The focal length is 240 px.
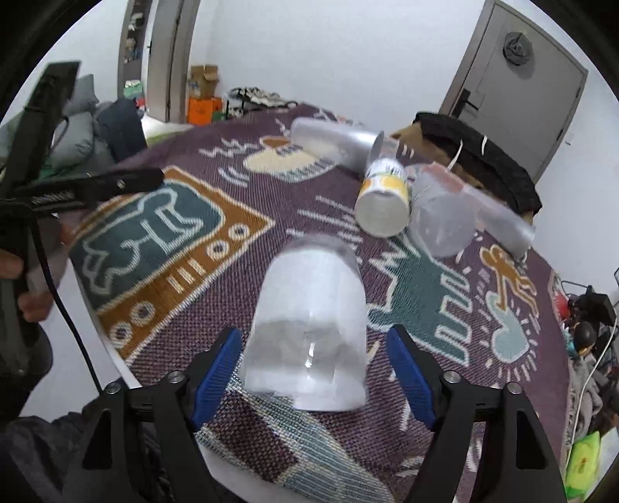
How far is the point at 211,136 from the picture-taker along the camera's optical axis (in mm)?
311

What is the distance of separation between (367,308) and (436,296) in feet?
0.308

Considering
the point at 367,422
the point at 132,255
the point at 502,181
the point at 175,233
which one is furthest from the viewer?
the point at 502,181

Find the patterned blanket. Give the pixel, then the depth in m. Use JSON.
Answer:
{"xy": [425, 293], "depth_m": 0.236}

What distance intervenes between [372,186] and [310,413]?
226 mm

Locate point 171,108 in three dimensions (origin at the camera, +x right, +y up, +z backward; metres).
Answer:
(-1.635, 1.807, -1.939)

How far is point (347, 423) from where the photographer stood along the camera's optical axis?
5.46 inches

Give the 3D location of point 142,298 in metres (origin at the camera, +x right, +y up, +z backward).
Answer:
(-0.137, -0.026, -0.155)

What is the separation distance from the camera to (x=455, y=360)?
0.624 ft

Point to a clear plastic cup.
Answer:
[309, 329]

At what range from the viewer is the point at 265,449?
115 mm

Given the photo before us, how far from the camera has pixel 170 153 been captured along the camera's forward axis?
26.9 centimetres

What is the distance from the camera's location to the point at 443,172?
1.427 ft

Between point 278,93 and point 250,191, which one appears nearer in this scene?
point 250,191

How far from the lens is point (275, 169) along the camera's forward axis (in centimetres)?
31.9

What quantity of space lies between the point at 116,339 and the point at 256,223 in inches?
6.83

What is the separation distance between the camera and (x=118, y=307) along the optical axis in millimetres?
141

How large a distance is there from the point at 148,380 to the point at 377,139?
39.5 cm

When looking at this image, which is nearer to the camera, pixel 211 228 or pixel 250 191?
pixel 211 228
